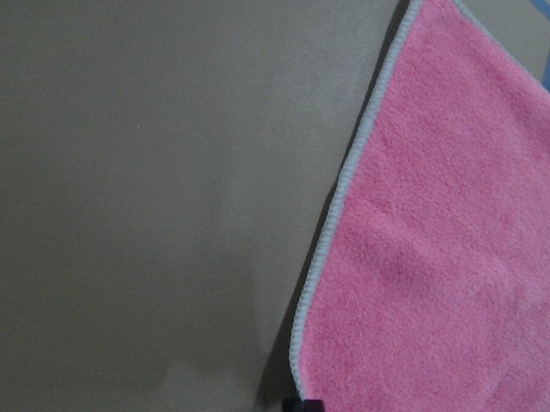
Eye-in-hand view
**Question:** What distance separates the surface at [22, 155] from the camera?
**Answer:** Around 5.3 inches.

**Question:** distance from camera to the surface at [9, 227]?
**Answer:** 5.2 inches or so.

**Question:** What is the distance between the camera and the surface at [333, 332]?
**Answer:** About 6.9 inches.

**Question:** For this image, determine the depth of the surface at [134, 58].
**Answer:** I'd estimate 6.0 inches.

